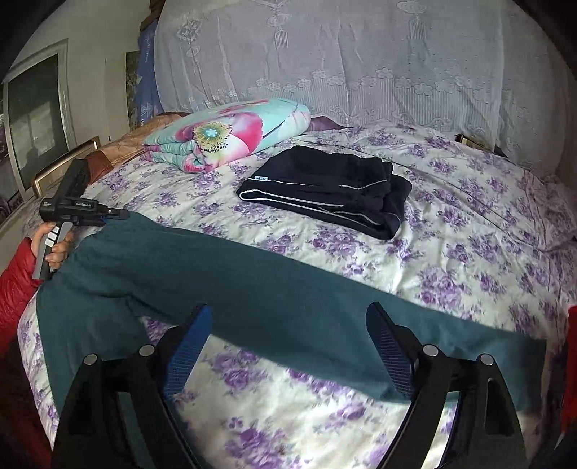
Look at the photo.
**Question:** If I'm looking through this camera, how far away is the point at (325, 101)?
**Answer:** 61.1 cm

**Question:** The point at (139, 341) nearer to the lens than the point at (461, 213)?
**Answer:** yes

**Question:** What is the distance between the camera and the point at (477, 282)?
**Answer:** 22.4 cm

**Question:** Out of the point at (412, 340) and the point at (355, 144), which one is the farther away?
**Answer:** the point at (355, 144)

